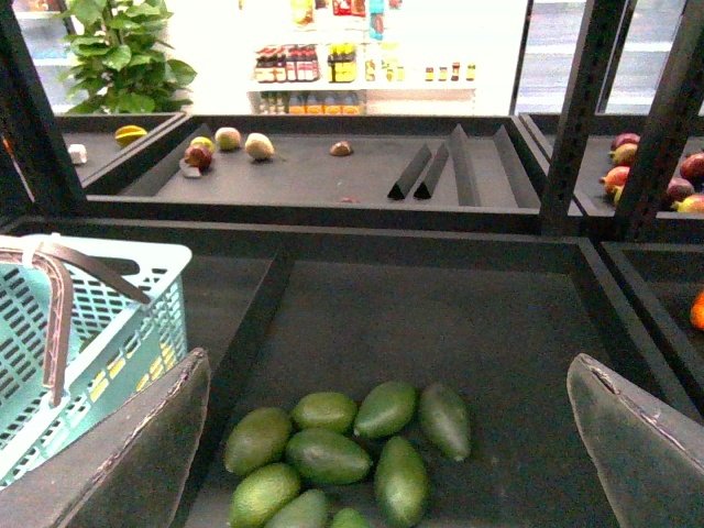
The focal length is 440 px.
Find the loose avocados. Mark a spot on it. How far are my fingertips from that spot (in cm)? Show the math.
Where the fingertips would meet: at (386, 367), depth ≈ 10.0 cm
Loose avocados: at (329, 452), depth ≈ 48.8 cm
Ahead = object depth − fingertip depth = 48.8 − 10.0 = 38.8 cm
Right of the fingertips ≈ -3.3 cm
Down from the fingertips ≈ 18.2 cm
Total distance = √(ahead² + right² + down²) = √(38.8² + (-3.3)² + 18.2²) = 43.0 cm
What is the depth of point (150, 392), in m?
0.082
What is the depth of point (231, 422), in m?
0.561
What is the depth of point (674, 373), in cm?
55.3
